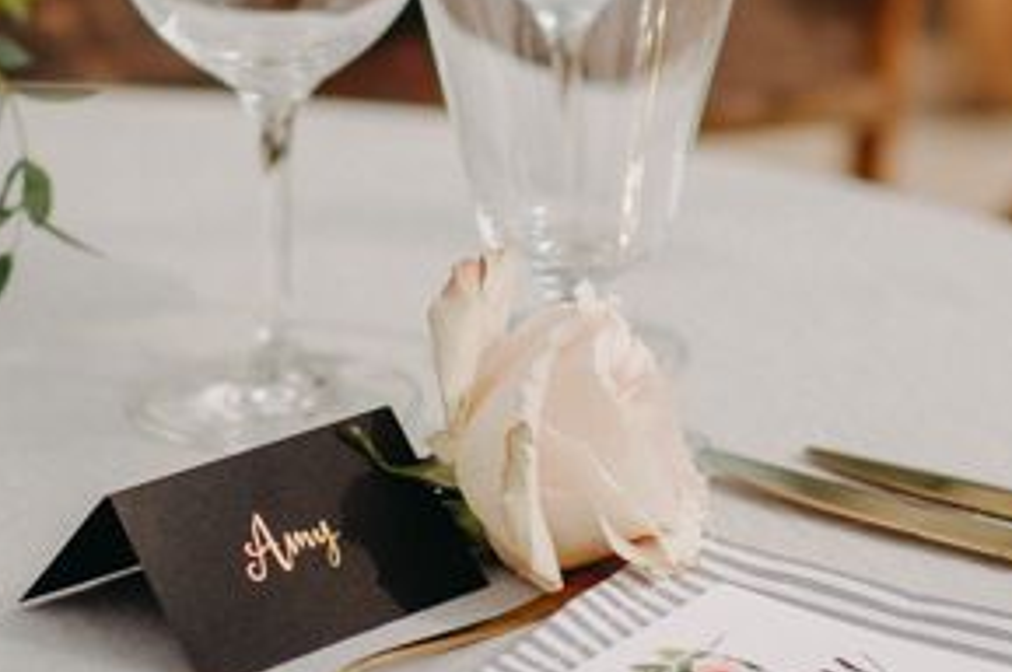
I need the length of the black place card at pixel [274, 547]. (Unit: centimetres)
About 9.3 cm

